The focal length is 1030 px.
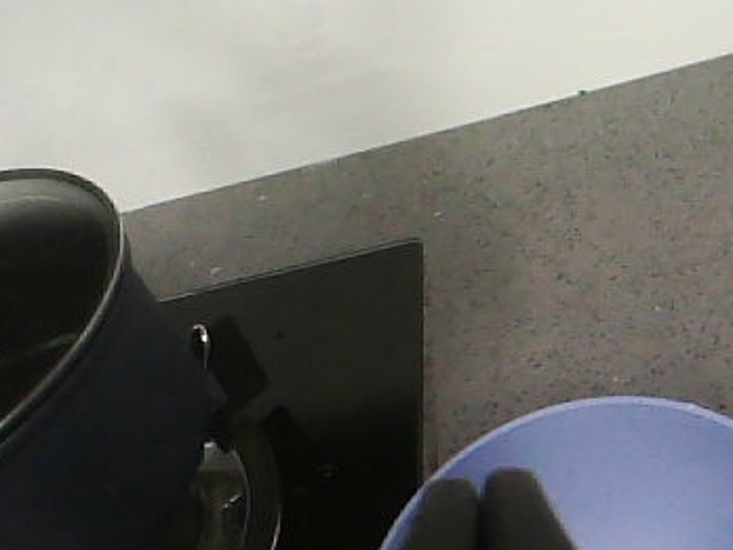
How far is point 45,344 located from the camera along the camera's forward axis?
36.5 centimetres

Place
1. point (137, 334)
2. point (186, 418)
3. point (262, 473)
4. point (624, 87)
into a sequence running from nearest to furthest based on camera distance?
point (137, 334), point (186, 418), point (262, 473), point (624, 87)

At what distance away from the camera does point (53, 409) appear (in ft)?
1.099

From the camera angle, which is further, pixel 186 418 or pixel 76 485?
pixel 186 418

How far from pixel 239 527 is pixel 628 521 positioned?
16.7cm

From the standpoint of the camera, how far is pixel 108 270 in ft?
1.223

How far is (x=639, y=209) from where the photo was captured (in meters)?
0.524

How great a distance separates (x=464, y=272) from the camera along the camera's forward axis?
536mm

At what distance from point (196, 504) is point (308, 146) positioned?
0.871 ft

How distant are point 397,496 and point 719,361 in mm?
151

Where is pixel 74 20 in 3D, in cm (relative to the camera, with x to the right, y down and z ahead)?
(-15.8, -13.9, 58.9)

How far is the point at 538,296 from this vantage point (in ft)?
1.657

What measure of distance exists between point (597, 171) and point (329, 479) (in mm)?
226

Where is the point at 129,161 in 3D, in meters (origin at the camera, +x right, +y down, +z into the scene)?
(-0.143, -0.069, 0.652)

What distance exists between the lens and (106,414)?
1.169 feet

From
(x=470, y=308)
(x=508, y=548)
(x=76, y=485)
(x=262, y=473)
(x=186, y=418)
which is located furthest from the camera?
(x=470, y=308)

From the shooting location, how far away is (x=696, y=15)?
586 mm

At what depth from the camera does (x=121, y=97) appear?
2.041ft

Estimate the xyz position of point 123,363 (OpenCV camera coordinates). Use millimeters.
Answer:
(-82, 30, 365)

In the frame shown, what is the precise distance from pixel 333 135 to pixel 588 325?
0.232 metres

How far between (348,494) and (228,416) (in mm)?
75

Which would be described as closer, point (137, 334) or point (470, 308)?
point (137, 334)

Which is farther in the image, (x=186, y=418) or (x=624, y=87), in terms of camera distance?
(x=624, y=87)
